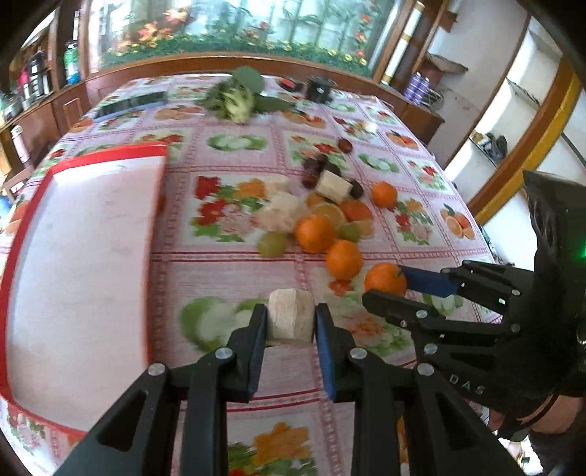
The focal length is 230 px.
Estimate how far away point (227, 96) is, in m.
0.308
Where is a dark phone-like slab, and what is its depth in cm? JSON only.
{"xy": [132, 101], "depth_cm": 30.5}
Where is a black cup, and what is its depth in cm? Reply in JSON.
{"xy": [318, 88], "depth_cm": 42.4}
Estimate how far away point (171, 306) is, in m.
0.156
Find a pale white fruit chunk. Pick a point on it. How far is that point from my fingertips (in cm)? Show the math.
Where the fingertips would meet: at (289, 310), depth ≈ 13.1 cm
Pale white fruit chunk: at (290, 318), depth ≈ 10.3 cm
Forward = object depth − fingertip depth = 10.3 − 13.1 = -2.8 cm
Right of the fingertips ≈ 0.1 cm
Down from the fingertips ≈ -0.4 cm
Straight-line distance = √(forward² + right² + down²) = √((-2.8)² + 0.1² + (-0.4)²) = 2.8 cm
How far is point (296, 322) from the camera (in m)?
0.103
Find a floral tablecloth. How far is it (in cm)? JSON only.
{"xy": [227, 271], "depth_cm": 18.4}
